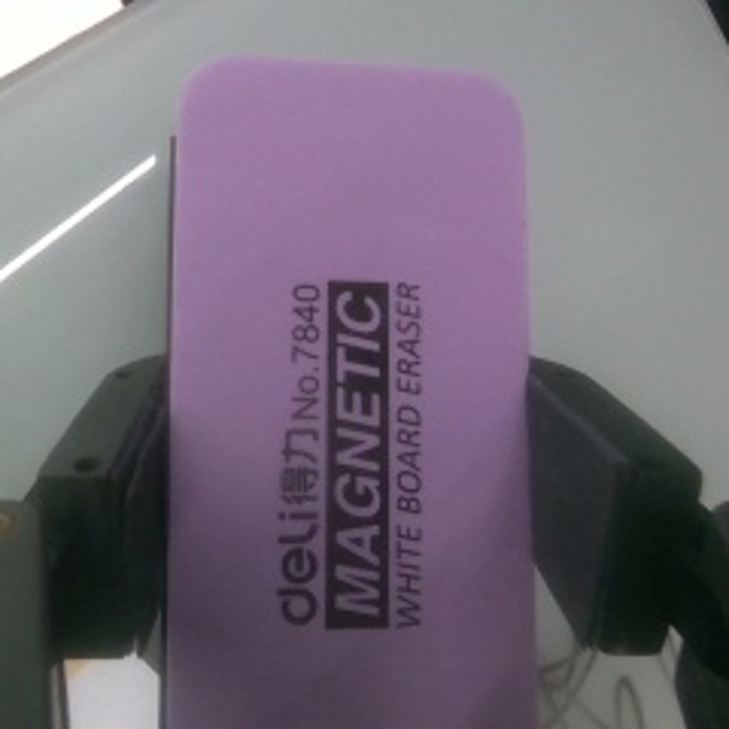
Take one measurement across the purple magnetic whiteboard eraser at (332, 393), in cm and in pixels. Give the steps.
Physical size ≈ 4.6 cm
Edge pixels: (171, 393), (523, 393)
Size in pixels = 523 - 171 = 352 px
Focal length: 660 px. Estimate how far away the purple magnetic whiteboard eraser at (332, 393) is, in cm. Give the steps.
Distance from the camera = focal length * physical size / size in pixels = 660 * 4.6 / 352 = 8.6 cm
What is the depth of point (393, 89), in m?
0.086
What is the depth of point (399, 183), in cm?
8.6
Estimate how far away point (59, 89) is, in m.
0.112
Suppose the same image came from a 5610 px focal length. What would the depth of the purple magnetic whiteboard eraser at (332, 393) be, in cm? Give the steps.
Distance from the camera = focal length * physical size / size in pixels = 5610 * 4.6 / 352 = 73.3 cm
